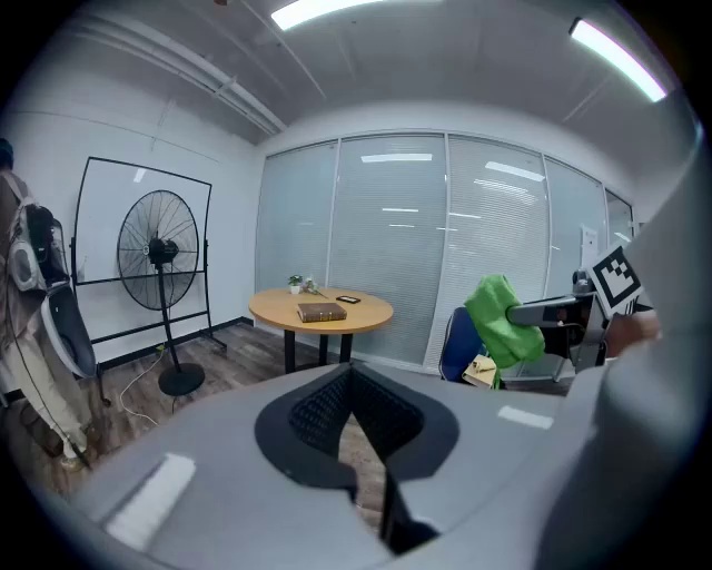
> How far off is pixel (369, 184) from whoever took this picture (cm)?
From where the picture was taken, pixel (369, 184) is about 151.4 centimetres away.
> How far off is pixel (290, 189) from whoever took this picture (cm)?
From where the picture was taken, pixel (290, 189) is about 178.5 centimetres away.
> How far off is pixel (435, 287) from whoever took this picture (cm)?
From where the picture was taken, pixel (435, 287) is about 143.1 centimetres away.
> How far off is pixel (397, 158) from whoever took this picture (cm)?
From where the picture was taken, pixel (397, 158) is about 140.4 centimetres away.
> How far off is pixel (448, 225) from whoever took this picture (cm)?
From where the picture was taken, pixel (448, 225) is about 133.7 centimetres away.
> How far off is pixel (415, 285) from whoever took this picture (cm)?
From where the picture was taken, pixel (415, 285) is about 148.2 centimetres away.
